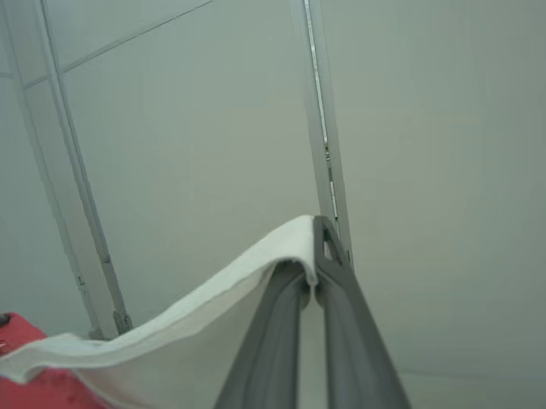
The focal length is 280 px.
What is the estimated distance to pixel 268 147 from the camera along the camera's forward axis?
1.503 feet

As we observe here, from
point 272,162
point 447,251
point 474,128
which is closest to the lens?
point 474,128

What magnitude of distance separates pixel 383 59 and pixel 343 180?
0.583 feet

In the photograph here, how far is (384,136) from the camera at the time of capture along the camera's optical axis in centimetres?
38.1

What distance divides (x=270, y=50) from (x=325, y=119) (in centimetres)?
14.4

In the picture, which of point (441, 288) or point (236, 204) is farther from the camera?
point (236, 204)

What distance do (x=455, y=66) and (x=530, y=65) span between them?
97mm

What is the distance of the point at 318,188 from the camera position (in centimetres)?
44.8

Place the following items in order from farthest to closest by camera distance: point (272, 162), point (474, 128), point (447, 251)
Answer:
point (272, 162)
point (447, 251)
point (474, 128)

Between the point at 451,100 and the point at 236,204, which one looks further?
the point at 236,204

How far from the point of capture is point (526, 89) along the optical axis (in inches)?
12.62

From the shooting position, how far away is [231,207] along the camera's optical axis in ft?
1.721

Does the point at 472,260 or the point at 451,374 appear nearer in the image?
the point at 472,260

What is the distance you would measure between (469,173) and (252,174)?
1.070 feet

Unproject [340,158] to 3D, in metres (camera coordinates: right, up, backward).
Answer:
(0.104, 0.070, -0.423)

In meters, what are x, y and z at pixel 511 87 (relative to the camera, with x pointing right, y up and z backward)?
(0.308, 0.153, -0.327)

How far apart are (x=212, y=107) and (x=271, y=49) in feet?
0.456

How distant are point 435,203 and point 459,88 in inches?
6.16

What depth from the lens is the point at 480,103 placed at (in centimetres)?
33.2

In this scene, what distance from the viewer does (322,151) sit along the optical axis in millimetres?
430

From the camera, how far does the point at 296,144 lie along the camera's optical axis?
0.437m

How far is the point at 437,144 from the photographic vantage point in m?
0.356

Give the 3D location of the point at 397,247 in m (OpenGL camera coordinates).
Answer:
(0.191, -0.067, -0.416)
